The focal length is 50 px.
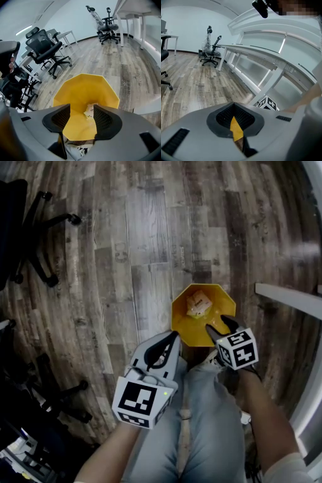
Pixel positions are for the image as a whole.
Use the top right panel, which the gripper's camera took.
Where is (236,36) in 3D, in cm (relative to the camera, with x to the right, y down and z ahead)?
(-16.9, -212.1, 179.7)

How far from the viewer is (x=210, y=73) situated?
95.5cm

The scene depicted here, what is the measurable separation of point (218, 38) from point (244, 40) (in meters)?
1.123

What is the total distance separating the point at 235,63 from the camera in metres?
2.174

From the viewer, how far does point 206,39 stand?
0.799 m

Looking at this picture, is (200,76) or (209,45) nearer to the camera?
(200,76)

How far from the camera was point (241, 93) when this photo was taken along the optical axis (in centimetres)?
92.4

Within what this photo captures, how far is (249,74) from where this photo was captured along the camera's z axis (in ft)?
5.155

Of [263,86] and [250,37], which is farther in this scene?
[250,37]

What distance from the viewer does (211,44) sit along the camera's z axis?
1757 mm

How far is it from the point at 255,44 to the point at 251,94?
1.561m

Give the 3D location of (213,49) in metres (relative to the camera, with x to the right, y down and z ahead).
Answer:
(-0.735, -0.844, 0.991)

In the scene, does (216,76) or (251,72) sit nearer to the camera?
(216,76)

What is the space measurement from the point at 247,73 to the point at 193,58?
6.687 feet

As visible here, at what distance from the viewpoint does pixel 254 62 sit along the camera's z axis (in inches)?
57.59

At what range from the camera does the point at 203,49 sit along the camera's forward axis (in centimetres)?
90.8

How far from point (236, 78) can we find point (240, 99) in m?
0.718

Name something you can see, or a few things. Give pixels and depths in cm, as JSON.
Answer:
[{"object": "desk", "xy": [258, 55], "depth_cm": 45.3}]
